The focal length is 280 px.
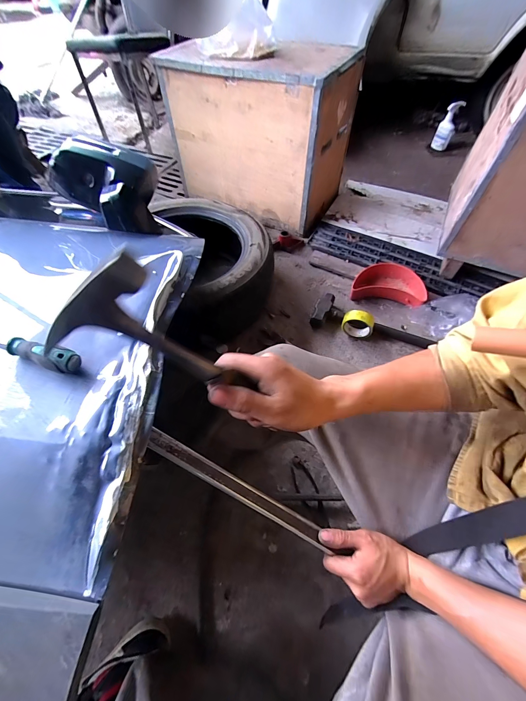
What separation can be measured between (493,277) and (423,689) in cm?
117.0

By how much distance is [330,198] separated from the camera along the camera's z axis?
126.7cm

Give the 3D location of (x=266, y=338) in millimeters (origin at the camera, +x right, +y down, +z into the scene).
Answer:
(13, -42, 963)

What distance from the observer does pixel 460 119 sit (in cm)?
158.2

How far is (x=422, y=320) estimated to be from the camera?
38.32 inches

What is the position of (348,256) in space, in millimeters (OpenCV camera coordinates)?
(348, -384, 1164)

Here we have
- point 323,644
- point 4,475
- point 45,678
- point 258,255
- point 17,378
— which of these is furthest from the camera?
point 258,255

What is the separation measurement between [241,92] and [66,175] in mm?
659

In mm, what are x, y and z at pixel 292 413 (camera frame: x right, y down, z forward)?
(27, 59, 265)

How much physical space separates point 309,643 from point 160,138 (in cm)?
245.0

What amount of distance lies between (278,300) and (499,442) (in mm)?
791

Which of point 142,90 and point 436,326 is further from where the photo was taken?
point 142,90

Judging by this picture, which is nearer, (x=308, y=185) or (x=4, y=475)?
(x=4, y=475)

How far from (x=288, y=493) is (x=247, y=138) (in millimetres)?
1193

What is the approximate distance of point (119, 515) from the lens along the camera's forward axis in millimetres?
309

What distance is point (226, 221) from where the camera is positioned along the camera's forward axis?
3.311ft

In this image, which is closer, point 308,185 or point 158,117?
point 308,185

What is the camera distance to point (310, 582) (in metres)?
0.598

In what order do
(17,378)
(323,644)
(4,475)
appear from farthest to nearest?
(323,644) → (17,378) → (4,475)

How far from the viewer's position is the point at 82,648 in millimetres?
252

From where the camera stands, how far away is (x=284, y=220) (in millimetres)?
1260

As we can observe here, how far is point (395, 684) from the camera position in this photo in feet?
0.979

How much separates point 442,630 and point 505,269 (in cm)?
100.0
